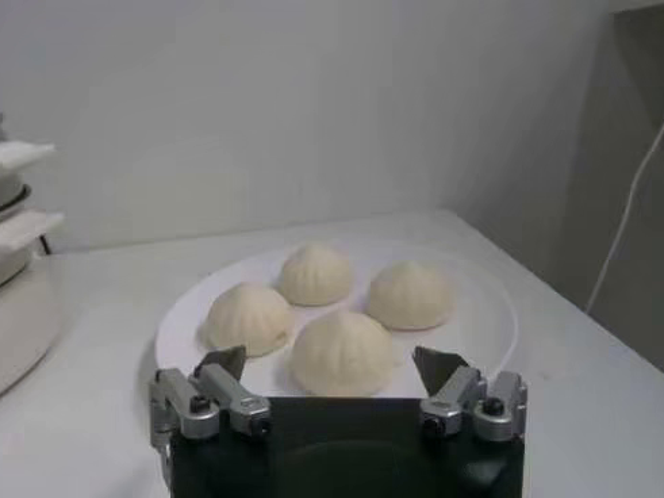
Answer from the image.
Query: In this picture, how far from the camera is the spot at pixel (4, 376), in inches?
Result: 13.6
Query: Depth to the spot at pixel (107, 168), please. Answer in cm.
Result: 64.3
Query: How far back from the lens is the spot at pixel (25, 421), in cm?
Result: 32.6
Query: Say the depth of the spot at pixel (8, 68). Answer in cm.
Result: 58.2
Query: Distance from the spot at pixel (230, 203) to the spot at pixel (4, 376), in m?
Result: 0.398
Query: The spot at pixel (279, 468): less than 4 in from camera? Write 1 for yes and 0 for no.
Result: 0
